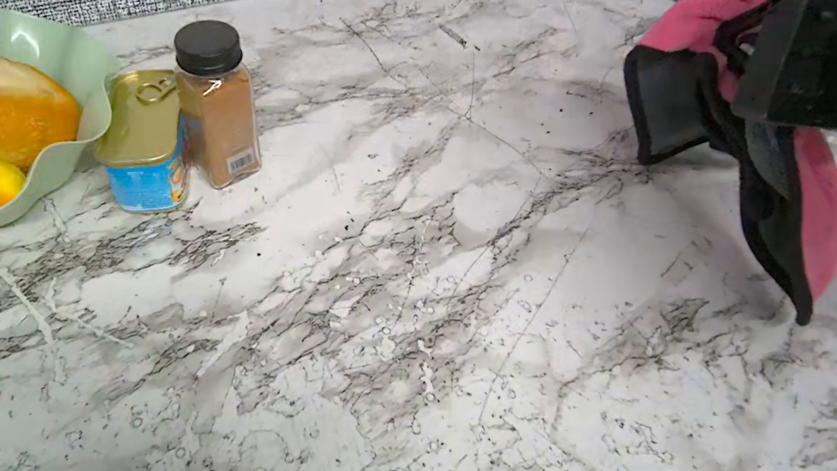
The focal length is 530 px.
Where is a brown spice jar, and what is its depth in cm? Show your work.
Position in the image: (210, 79)
Endpoints: (181, 108), (251, 99)
Size in pixels = √((251 − 181)² + (108 − 99)²) = 71 px
Physical size ≈ 4.8 cm
Distance from the camera = focal length × physical size / size in pixels = 530 × 4.8 / 71 = 35.8 cm
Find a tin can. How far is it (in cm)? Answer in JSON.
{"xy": [141, 142], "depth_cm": 36.0}
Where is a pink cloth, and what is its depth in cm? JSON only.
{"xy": [686, 29], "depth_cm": 32.4}
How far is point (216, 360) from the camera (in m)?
0.309
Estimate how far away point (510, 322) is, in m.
0.337
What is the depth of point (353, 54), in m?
0.520
